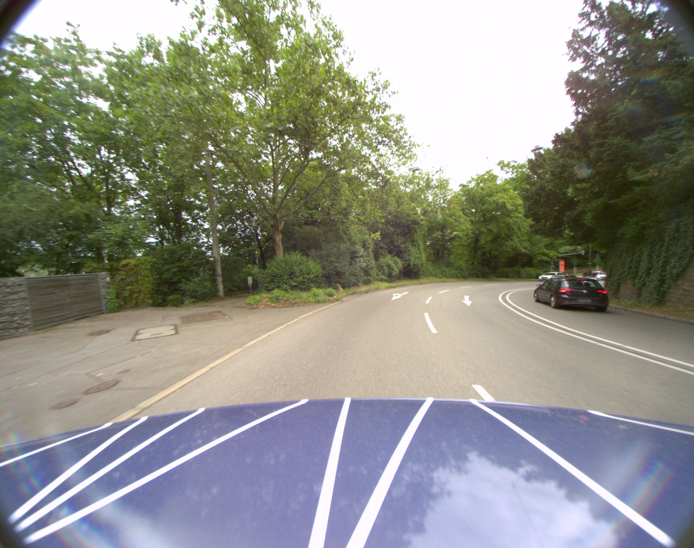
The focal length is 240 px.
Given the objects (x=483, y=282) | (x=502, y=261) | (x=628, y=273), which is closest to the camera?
(x=628, y=273)

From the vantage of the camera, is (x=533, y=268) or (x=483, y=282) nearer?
(x=483, y=282)

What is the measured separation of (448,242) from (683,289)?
2411 centimetres

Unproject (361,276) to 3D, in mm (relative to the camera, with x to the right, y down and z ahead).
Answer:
(939, -10, 17253)

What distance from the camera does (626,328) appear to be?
7.59 m

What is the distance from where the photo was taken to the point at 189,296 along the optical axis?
41.3ft

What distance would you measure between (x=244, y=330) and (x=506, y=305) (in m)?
12.4

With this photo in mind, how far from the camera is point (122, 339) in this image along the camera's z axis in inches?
258

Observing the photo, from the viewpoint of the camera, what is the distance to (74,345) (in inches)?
245

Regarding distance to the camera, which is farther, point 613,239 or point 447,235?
point 447,235

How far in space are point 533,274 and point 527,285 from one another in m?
18.5

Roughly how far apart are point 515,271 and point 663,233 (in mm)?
34263

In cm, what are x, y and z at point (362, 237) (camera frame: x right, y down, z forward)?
(111, -322, 1985)

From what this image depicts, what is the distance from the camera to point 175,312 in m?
10.4

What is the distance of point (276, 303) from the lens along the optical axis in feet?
36.4

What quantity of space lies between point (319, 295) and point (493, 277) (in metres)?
34.2

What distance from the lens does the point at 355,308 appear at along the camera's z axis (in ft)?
35.7

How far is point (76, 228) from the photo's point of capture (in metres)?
10.7

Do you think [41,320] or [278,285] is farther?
[278,285]

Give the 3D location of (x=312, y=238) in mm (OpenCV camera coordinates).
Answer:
(-2954, -3105, 19881)

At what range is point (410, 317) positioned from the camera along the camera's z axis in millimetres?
8852

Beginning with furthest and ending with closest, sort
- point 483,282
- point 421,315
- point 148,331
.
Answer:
point 483,282, point 421,315, point 148,331

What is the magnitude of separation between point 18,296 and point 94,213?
17.7 feet
